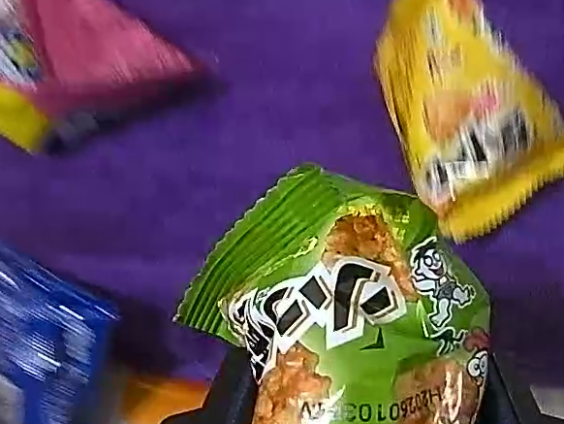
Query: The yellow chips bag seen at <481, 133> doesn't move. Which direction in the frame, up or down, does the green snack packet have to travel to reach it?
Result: up
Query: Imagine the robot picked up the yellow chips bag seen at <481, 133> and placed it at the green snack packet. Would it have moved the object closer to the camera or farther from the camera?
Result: closer
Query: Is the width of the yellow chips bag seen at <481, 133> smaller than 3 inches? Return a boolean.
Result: true
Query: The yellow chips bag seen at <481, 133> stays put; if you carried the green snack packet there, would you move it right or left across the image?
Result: right
